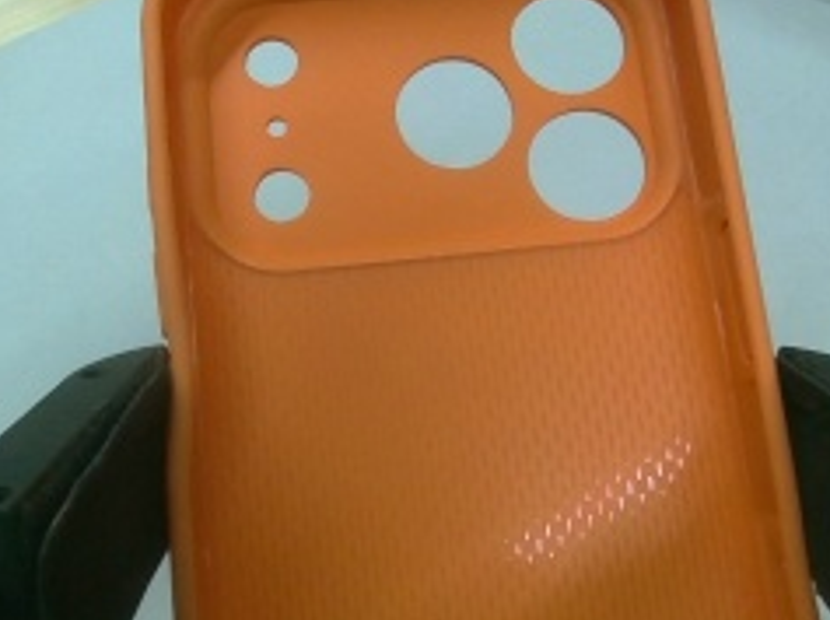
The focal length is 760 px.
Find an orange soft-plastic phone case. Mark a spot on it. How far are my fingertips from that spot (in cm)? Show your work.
Where the fingertips would meet: at (461, 394), depth: about 11.4 cm
Orange soft-plastic phone case: at (492, 565), depth: about 8.7 cm
Ahead = object depth - fingertip depth = 8.7 - 11.4 = -2.7 cm
Right of the fingertips: about 0.1 cm
Down from the fingertips: about 1.8 cm
Total distance = sqrt(ahead^2 + right^2 + down^2) = sqrt((-2.7)^2 + 0.1^2 + 1.8^2) = 3.2 cm
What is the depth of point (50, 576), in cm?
6.4
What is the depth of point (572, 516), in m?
0.09
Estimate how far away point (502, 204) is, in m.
0.10
